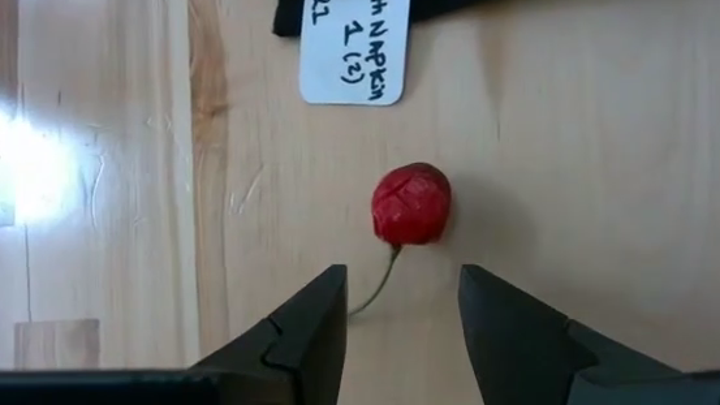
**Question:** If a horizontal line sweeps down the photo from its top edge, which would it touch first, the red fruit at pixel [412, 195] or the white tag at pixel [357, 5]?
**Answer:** The white tag

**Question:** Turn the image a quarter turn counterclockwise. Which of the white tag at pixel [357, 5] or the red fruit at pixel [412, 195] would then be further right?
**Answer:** The red fruit

